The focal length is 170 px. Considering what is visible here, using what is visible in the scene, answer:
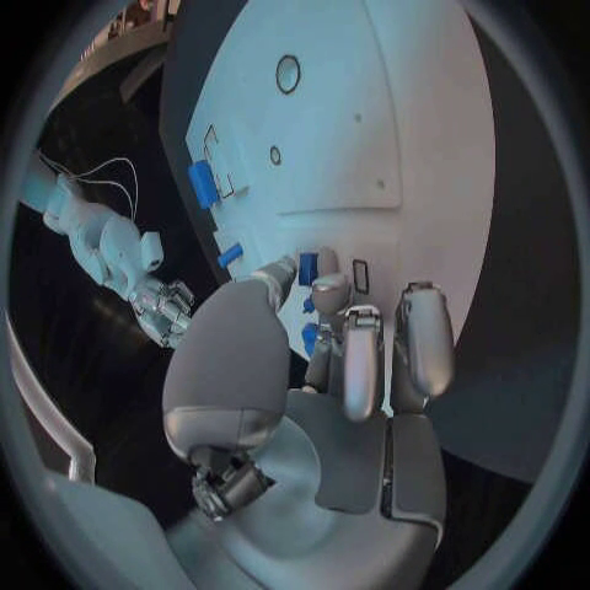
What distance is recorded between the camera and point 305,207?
0.124 m

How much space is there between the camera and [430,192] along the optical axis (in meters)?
0.063

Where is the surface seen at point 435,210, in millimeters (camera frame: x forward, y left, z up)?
(65, -73, 36)

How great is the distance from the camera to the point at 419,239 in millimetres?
79

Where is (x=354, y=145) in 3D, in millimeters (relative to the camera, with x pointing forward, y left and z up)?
(75, -32, 67)

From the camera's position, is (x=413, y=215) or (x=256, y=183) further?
(x=256, y=183)

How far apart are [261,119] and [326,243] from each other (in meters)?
0.103

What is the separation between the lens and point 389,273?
10.4 cm

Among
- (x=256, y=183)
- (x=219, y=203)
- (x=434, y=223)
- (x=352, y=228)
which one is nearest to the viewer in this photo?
(x=434, y=223)

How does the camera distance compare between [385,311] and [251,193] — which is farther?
[251,193]

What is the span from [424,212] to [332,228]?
0.219ft

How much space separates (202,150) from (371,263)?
28.3 centimetres

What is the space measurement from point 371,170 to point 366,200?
0.015 meters

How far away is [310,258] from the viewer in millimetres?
133

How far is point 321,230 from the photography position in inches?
5.11

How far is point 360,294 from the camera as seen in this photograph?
0.426ft

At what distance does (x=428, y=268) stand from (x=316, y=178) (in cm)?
8.7

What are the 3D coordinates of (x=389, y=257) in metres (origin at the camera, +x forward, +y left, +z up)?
(0.099, -0.060, 0.020)

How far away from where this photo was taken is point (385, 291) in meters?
0.112

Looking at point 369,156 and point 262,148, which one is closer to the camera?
point 369,156

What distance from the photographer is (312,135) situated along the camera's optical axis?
88mm

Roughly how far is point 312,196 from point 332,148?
0.033 meters

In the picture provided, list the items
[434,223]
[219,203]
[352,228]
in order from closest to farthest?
[434,223] < [352,228] < [219,203]
